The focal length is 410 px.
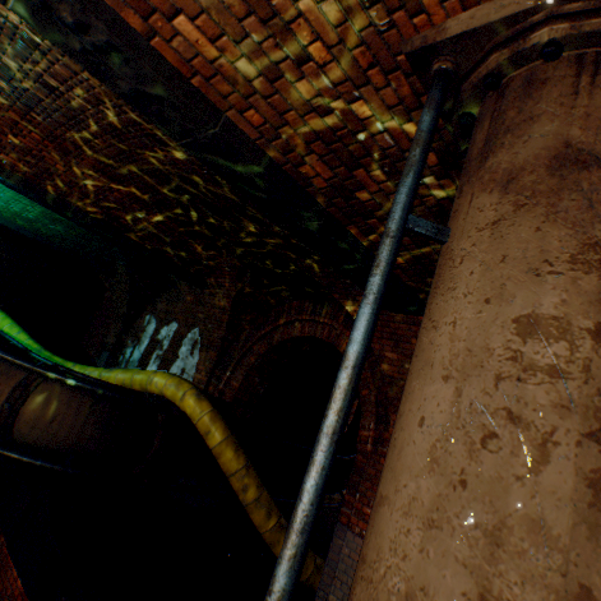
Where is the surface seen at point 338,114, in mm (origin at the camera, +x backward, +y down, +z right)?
(-2652, -1273, 264)

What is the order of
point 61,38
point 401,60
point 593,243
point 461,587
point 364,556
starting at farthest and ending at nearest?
point 61,38 > point 401,60 > point 364,556 > point 593,243 > point 461,587

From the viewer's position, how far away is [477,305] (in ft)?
4.96

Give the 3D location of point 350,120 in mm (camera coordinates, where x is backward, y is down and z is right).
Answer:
(-2685, -1245, 346)

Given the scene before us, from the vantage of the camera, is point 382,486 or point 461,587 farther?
point 382,486

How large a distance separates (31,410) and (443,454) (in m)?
6.24

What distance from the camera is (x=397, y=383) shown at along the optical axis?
582 cm

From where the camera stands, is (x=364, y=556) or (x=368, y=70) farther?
(x=368, y=70)

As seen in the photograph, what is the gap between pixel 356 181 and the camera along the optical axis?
326 cm

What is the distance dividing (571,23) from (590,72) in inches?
8.6

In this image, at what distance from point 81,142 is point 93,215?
2.06m

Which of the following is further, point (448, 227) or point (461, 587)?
point (448, 227)

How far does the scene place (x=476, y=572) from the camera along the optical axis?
121 centimetres

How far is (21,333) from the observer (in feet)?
32.9

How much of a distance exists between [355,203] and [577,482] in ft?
8.95

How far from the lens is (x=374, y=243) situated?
160 inches

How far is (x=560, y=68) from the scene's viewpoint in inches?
65.3

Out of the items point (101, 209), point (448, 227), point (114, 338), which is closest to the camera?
point (448, 227)

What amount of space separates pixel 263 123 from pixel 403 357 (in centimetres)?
390

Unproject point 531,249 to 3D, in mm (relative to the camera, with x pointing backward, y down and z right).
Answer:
(-1450, -192, 847)

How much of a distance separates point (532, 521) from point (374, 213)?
9.20 feet

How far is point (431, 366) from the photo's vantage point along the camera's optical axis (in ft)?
5.22

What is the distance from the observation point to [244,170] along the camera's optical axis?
3.23 metres
